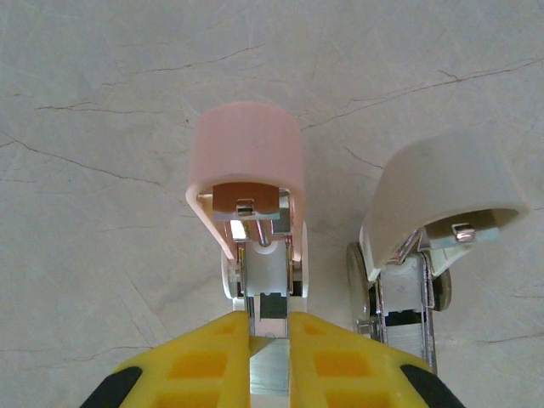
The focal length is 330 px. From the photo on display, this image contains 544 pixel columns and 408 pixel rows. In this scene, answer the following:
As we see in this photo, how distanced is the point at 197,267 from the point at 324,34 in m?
0.10

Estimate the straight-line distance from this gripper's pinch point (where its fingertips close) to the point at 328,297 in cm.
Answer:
4.3

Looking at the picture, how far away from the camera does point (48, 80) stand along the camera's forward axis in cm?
12.5

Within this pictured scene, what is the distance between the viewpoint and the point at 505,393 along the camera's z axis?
0.425 feet

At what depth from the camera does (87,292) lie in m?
0.13

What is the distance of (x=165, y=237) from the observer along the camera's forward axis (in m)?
0.13

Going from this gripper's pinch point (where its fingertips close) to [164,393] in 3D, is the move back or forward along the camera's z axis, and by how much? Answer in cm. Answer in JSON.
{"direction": "back", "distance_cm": 3.6}

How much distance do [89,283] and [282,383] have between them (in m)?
0.09

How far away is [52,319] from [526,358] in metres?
0.19

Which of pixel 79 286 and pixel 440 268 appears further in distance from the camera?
pixel 79 286

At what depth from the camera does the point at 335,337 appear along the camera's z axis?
75 millimetres

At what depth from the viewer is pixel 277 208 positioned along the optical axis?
0.06 metres

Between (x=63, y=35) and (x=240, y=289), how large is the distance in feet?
0.37

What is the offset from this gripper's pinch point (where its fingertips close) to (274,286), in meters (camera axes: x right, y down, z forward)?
(0.001, -0.010, 0.008)

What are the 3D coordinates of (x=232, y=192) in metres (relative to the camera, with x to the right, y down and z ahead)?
(-0.006, -0.002, 0.062)

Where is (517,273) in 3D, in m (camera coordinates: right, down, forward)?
(0.094, 0.026, 0.124)

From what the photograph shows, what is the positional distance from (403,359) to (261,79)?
9.8cm

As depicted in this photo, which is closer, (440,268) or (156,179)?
(440,268)

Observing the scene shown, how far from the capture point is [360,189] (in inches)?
4.85

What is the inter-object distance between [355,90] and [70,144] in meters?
0.11

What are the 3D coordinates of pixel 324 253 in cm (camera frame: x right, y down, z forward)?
(2.2, 1.8, 12.7)

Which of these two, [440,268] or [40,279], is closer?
[440,268]

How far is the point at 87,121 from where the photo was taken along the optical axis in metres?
0.13

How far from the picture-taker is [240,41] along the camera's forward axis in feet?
0.39

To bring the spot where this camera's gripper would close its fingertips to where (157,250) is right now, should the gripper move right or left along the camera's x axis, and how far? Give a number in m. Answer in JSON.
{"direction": "left", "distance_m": 0.044}
